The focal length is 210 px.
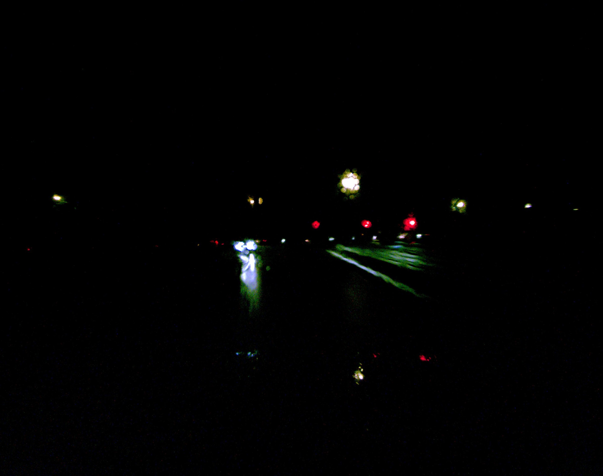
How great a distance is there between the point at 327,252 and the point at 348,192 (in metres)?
37.5

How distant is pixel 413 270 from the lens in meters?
5.79

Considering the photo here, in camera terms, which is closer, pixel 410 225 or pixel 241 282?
pixel 241 282

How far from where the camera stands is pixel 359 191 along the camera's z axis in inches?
654

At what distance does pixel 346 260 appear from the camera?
12617mm

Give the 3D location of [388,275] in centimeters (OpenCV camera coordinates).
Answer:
(303, 122, 746)

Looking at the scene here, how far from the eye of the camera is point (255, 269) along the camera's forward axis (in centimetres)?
1155

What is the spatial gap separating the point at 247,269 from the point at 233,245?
47.4ft

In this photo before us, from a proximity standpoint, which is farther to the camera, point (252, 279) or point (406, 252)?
point (252, 279)

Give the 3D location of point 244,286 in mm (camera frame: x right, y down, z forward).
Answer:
(-2067, 1657, 7525)

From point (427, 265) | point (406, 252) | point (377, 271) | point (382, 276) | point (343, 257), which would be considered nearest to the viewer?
point (427, 265)

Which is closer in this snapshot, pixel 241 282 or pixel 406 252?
pixel 406 252

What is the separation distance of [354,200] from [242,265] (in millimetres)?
9952

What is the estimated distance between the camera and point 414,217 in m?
37.7

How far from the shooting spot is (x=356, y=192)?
1666 centimetres

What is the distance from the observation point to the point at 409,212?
3798 cm

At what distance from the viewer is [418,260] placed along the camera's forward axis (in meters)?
5.41

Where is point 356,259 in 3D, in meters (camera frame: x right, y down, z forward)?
(2.99, 1.05, 11.84)

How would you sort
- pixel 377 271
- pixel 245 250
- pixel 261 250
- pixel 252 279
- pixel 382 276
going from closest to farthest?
pixel 382 276 → pixel 377 271 → pixel 252 279 → pixel 245 250 → pixel 261 250

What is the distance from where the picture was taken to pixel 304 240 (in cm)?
7158

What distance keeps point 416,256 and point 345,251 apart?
9.23 metres

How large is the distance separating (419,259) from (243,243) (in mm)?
21741

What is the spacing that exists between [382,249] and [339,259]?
600 centimetres
